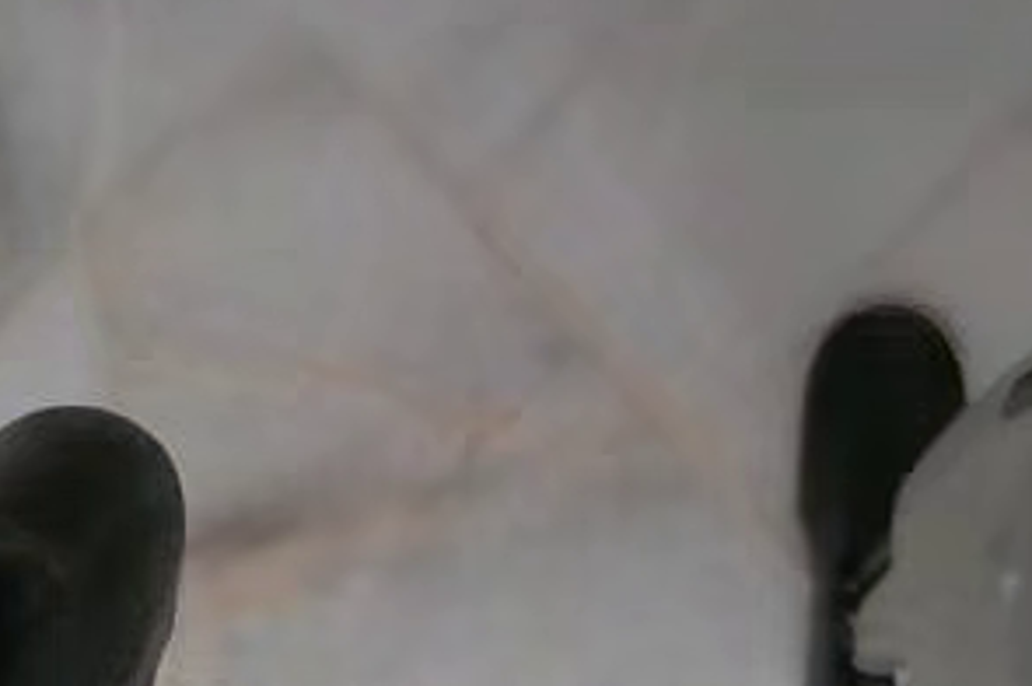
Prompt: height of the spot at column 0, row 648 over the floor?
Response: roughly 52.7 cm

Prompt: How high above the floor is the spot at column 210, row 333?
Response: roughly 0.0 cm

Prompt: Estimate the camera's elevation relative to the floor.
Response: roughly 59.5 cm

